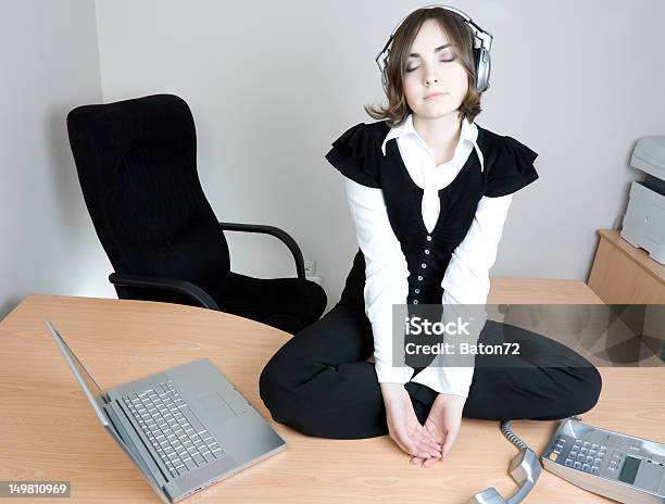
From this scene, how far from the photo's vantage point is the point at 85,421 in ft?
3.31

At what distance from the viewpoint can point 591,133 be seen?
6.79 ft

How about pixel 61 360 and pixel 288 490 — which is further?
pixel 61 360

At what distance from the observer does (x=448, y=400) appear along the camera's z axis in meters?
1.04

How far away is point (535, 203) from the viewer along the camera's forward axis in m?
2.17

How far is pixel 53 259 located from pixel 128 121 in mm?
474

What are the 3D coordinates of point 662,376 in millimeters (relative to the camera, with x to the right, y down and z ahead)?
(674, 254, 1192)

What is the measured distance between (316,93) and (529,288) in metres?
0.99

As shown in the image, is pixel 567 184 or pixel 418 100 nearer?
pixel 418 100

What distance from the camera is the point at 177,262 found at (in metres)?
1.79

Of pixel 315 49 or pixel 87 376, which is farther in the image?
pixel 315 49

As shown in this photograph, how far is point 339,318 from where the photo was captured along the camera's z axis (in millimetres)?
1284

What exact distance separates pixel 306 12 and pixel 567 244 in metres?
1.29

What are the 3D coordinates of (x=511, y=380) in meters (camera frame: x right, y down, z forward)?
(0.32, 0.23, 1.04)

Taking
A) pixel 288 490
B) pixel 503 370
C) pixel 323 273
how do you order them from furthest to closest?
pixel 323 273 > pixel 503 370 > pixel 288 490

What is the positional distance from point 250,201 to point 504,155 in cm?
120

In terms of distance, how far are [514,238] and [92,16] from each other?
171 centimetres

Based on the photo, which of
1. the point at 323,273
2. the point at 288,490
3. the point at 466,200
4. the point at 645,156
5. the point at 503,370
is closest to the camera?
the point at 288,490

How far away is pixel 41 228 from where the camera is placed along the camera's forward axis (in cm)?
166

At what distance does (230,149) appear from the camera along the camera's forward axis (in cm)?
219

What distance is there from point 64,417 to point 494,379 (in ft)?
2.51

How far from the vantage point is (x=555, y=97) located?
2.03 m

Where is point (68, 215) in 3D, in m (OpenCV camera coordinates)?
(-0.83, -0.11, 1.83)
